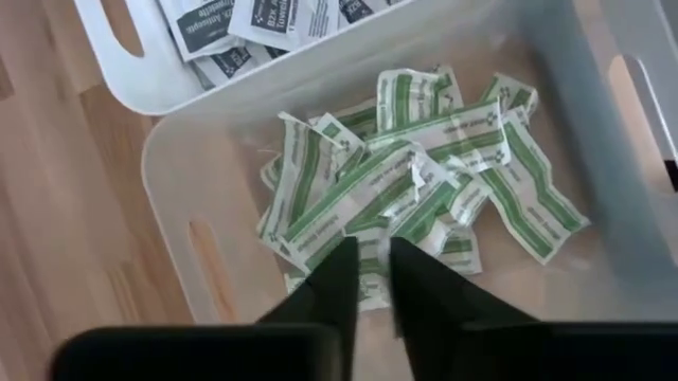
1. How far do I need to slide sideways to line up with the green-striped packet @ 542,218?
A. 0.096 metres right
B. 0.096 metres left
A
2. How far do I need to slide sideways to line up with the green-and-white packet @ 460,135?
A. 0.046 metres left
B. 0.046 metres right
B
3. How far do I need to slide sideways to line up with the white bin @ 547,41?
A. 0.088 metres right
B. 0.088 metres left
A
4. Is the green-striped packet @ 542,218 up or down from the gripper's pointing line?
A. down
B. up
A
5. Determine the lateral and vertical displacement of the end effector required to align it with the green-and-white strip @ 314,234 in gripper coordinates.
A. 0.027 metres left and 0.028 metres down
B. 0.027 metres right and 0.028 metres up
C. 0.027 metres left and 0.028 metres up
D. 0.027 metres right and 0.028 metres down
A
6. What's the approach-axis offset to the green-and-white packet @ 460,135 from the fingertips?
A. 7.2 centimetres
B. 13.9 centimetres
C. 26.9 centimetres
A
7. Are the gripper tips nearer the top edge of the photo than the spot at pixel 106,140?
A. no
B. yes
A
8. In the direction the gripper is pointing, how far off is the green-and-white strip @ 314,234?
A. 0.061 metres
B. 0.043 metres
A
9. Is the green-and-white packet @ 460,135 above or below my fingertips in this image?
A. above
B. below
A
